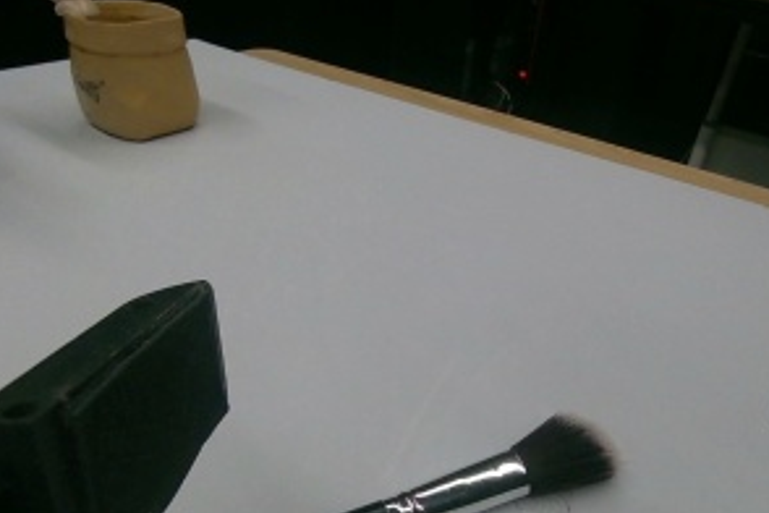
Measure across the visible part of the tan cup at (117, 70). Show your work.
Real span: about 7.5 cm
Edge pixels: (73, 80), (186, 56)
Span in pixels = sqrt((186 - 73)^2 + (80 - 56)^2) = 116 px
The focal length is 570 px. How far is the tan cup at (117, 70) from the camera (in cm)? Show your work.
Depth = focal length * real span / span in pixels = 570 * 7.5 / 116 = 36.9 cm
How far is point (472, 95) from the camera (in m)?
1.835
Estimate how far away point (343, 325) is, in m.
0.250
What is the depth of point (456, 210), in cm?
34.9
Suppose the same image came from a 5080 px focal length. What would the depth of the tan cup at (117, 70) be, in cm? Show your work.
Depth = focal length * real span / span in pixels = 5080 * 7.5 / 116 = 328.4 cm
